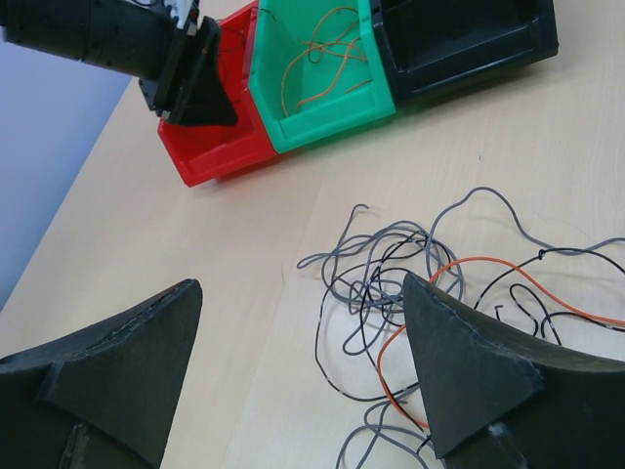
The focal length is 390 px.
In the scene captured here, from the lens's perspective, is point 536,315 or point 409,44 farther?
point 409,44

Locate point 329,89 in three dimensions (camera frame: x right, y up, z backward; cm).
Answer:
(1.6, 15.8, -41.2)

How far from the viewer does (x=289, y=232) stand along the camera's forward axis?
36.2cm

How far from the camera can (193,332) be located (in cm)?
13.9

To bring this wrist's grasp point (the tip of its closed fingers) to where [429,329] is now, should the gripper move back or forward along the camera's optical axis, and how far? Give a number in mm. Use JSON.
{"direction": "back", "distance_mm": 32}

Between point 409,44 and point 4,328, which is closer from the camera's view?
point 409,44

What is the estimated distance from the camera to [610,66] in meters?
0.28

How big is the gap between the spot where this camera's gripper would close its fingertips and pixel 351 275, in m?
0.17

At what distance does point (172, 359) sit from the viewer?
119mm

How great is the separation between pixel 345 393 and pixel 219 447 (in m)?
0.12

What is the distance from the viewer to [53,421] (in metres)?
0.07

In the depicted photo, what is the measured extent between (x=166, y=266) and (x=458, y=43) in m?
0.38

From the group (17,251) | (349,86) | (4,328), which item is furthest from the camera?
(17,251)

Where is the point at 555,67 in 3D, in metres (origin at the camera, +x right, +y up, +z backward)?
(0.189, 0.133, -0.299)

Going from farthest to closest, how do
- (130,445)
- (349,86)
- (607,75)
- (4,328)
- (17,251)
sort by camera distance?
(17,251) > (4,328) > (349,86) > (607,75) > (130,445)

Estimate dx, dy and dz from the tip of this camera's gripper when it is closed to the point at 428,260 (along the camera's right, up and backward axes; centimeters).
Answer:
(8.8, 0.2, -13.1)

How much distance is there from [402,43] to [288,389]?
325 millimetres

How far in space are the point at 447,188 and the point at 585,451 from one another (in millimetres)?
265

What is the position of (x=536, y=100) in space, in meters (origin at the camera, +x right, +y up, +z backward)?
(0.172, 0.106, -0.295)

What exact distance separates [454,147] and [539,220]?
0.09 m

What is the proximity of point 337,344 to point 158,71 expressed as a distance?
0.27 meters

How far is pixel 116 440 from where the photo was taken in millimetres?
86

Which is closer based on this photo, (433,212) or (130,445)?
(130,445)

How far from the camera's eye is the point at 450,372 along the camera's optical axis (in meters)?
0.10

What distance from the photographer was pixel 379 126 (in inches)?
14.31

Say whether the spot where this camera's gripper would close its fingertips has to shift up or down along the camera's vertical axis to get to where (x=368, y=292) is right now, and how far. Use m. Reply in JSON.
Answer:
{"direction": "down", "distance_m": 0.023}

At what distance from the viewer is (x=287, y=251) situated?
0.35m
